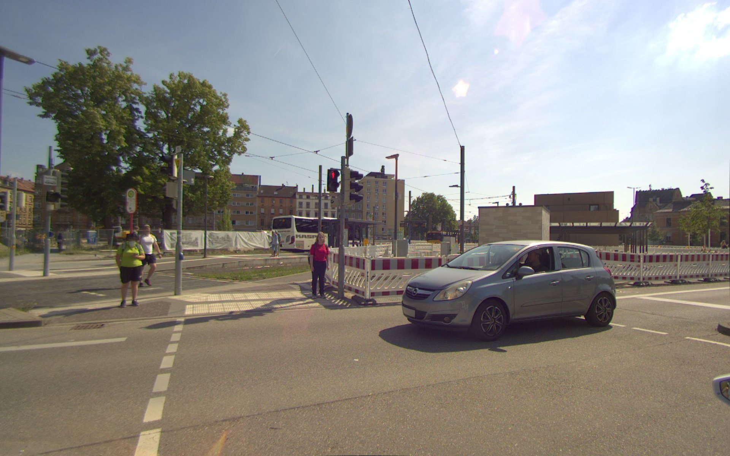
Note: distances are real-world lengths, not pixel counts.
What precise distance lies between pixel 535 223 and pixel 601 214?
2898cm

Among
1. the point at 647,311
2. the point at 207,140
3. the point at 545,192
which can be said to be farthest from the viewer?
the point at 545,192

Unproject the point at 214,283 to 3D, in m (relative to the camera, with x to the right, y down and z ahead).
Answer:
(-4.75, 1.56, 11.57)

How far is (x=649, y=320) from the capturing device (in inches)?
263

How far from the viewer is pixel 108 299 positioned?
843 cm

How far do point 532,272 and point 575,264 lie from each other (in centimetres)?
131

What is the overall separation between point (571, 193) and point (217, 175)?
45.0m

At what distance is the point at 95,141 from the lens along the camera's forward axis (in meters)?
35.6

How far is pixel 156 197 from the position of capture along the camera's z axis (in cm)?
4408

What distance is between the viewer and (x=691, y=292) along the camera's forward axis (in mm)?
10175

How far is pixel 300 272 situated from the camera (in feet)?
45.9

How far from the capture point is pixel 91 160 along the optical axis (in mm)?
37575

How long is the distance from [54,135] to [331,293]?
47.4 m

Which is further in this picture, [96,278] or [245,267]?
[245,267]

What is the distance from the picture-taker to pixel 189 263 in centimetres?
1758

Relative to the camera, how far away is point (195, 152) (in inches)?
1662

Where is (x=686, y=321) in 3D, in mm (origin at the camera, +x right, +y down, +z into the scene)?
(5655, 1547, 6644)

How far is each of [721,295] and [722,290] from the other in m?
1.21

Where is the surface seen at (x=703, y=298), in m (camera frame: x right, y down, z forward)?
(8.28, 1.60, 9.23)

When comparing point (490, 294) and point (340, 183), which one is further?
point (340, 183)

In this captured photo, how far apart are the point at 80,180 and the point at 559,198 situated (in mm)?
57073

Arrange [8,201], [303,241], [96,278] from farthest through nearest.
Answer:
[303,241] > [8,201] > [96,278]

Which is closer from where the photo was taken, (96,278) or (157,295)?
(157,295)
